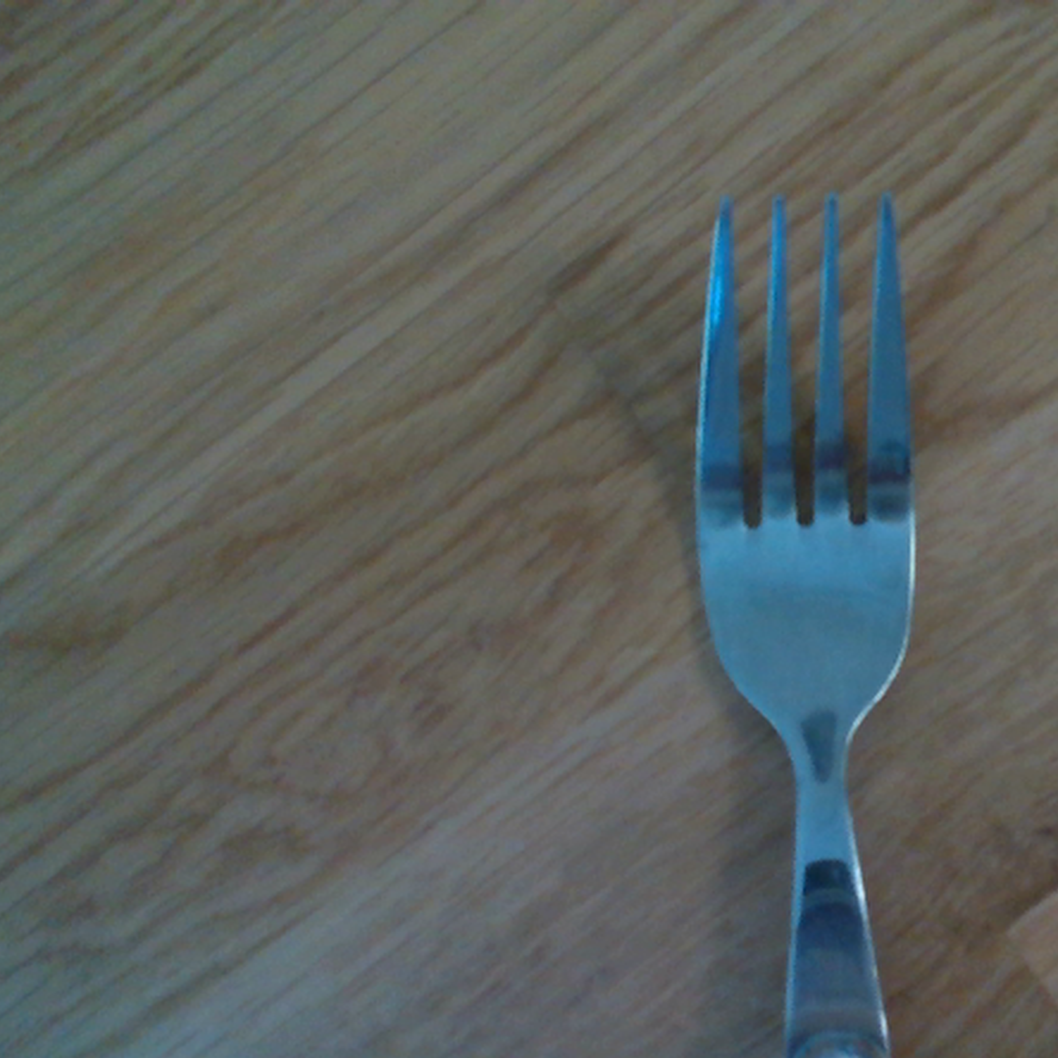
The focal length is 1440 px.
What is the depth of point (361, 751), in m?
0.177
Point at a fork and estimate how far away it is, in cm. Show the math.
Location: (806, 596)
Endpoints: (725, 668), (899, 668)
Size in pixels = 899 - 725 = 174 px
True size ~ 2.1 cm
Distance from the camera = focal length * true size / size in pixels = 1440 * 2.1 / 174 = 17.4 cm
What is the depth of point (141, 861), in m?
0.175
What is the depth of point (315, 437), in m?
0.184
